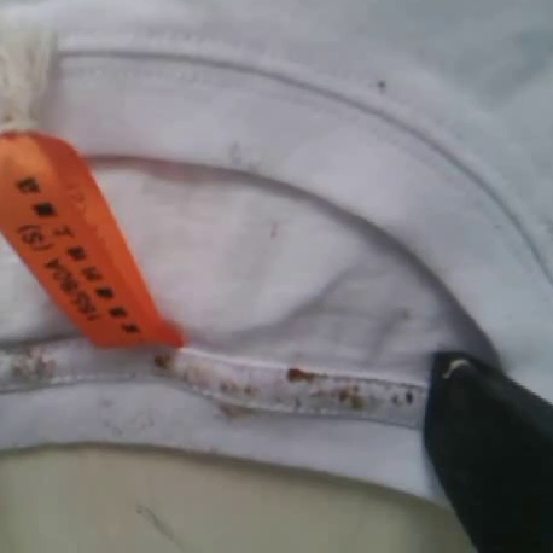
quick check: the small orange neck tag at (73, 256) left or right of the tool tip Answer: Left.
